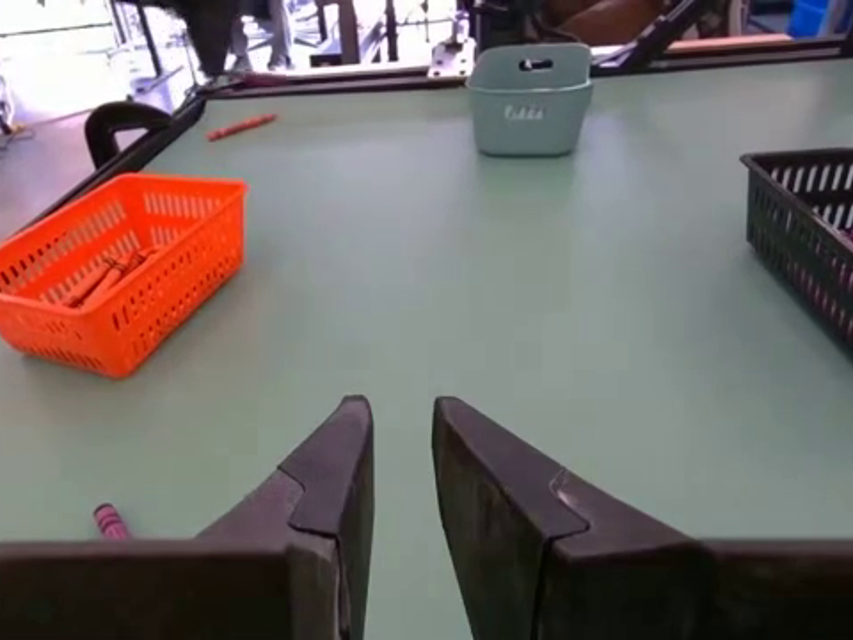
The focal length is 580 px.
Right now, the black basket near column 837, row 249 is 28.9 cm from the gripper tips.
